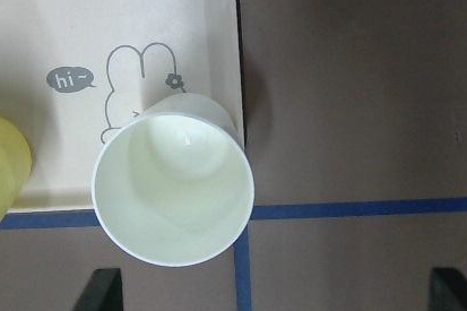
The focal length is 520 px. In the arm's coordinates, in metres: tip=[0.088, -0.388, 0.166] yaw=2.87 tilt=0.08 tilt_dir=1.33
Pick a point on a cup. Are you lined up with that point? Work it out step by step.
Cup: pixel (173, 191)
Where the gripper would land: (261, 131)
Offset right in the picture ~ -0.054 m
Offset up in the picture ~ -0.032 m
Picture right, in the arm's axes = (cos(yaw), sin(yaw)) = (cos(2.87), sin(2.87)) = (-0.963, 0.268)
Picture up, in the arm's axes = (-sin(yaw), cos(yaw)) = (-0.268, -0.963)
Move = offset right * picture right + offset up * picture up = -0.054 * (-0.963, 0.268) + (-0.032) * (-0.268, -0.963) = (0.061, 0.016) m
Goal = tip + move = (0.088, -0.388) + (0.061, 0.016) = (0.149, -0.372) m
Distance to move = sqrt(0.061**2 + 0.016**2) = 0.063 m
Lined up (within 0.02 m)? 0.063 >= 0.02, so no
